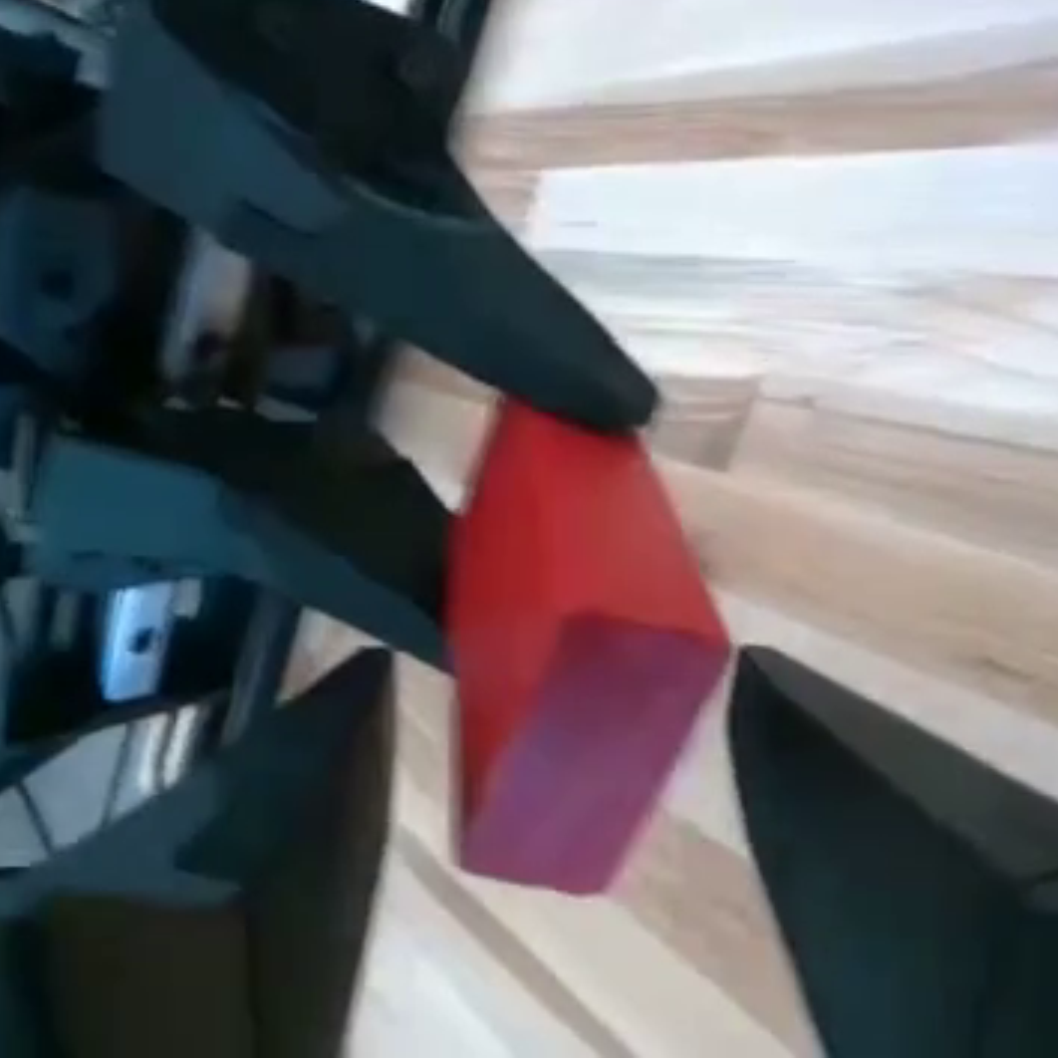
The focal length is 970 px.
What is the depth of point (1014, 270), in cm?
31.6
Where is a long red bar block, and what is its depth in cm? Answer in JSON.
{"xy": [590, 650], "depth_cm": 8.6}
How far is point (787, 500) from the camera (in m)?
0.367
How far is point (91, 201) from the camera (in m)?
0.151
